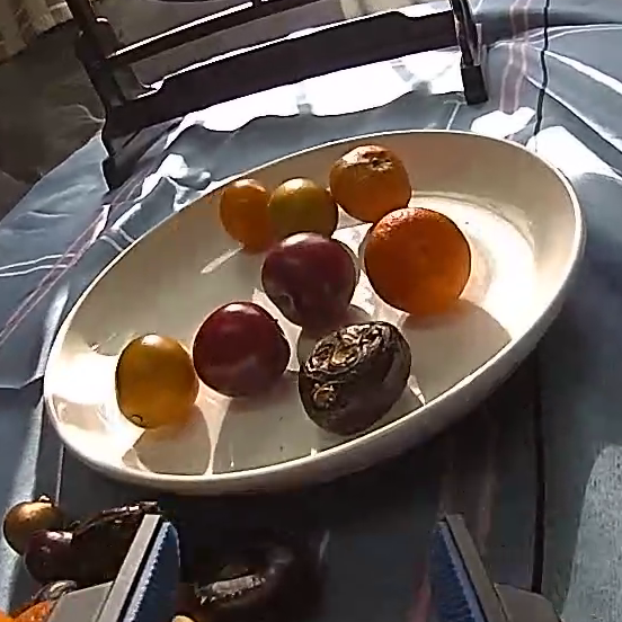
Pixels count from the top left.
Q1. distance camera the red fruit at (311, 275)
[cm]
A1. 29.2

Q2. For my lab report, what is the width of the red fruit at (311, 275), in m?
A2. 0.040

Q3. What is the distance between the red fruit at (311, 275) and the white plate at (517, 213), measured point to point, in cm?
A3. 10.5

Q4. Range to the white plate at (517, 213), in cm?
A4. 31.2

